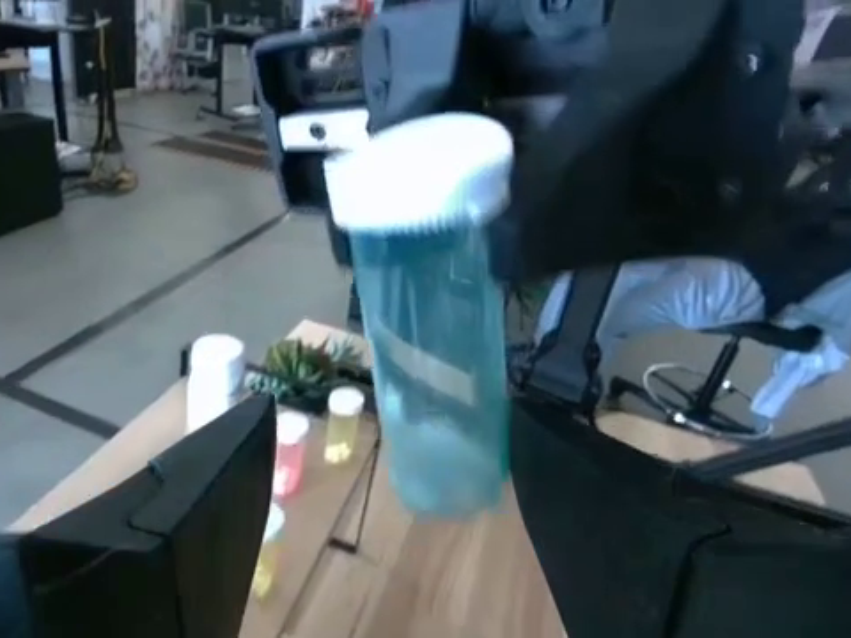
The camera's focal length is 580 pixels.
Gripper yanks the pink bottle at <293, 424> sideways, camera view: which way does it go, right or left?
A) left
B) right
B) right
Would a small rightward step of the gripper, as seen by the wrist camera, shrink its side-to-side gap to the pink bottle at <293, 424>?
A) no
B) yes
A) no
